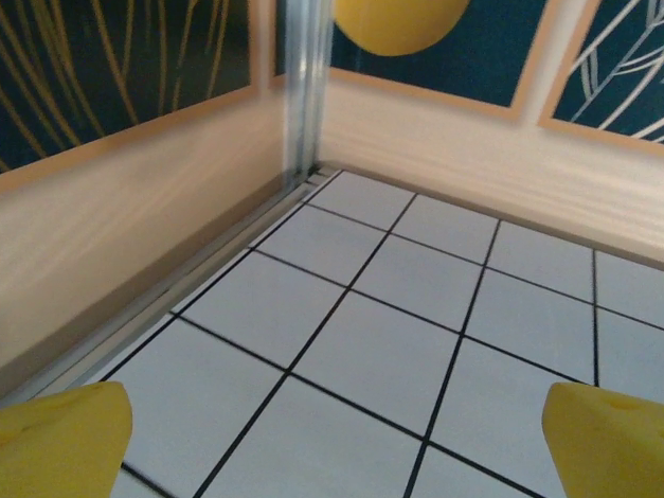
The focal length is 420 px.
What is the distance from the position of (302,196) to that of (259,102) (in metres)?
0.115

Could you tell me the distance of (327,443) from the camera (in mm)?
250

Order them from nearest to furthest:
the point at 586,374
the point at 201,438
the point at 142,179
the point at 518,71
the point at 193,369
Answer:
the point at 201,438 < the point at 193,369 < the point at 586,374 < the point at 142,179 < the point at 518,71

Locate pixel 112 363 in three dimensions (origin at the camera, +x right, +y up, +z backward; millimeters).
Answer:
(-148, -77, -279)

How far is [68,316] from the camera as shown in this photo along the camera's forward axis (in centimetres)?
32.6

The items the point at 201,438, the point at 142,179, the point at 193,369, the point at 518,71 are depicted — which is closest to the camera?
the point at 201,438

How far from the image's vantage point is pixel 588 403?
0.080 m

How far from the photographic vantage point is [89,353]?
28.3cm

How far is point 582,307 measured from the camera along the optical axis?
1.212 ft

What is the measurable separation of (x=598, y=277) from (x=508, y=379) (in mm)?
184

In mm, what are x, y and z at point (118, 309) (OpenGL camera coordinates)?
(-191, -54, -370)

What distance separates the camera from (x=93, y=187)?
31.2 centimetres

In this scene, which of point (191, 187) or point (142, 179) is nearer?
point (142, 179)

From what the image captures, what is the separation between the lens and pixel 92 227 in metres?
0.321

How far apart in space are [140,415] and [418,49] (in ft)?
1.417

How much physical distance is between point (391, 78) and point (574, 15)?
0.184 metres

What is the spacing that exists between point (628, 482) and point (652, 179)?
449 mm

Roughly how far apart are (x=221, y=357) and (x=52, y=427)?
228mm

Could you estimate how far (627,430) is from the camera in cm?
7.0

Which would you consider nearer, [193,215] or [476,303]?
[476,303]

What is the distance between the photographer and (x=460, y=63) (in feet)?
1.451

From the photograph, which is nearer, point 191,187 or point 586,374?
point 586,374

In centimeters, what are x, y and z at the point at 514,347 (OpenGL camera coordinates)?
(14.2, -7.6, -32.5)
